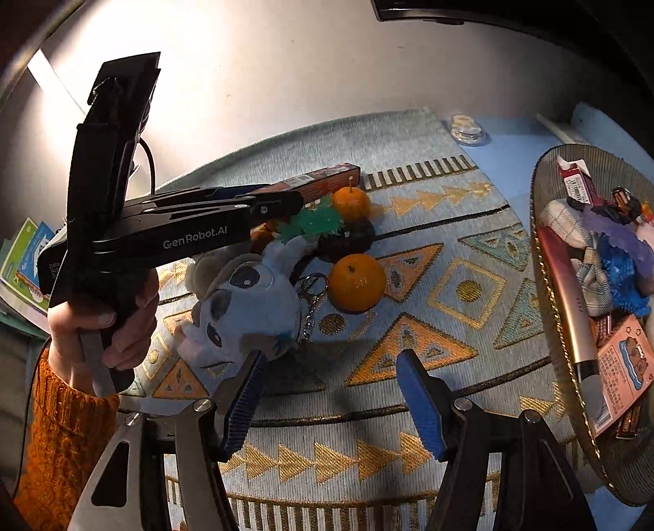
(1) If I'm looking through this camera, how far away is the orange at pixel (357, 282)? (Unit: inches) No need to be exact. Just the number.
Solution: 6
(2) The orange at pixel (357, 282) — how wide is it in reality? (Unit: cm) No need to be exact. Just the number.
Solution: 4
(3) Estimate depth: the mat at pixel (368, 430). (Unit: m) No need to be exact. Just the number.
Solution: 0.13
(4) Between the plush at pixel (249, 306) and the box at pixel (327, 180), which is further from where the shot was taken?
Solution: box
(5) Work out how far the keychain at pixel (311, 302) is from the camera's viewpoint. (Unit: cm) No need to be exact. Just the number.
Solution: 19
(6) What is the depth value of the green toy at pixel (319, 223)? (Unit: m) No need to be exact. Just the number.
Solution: 0.18
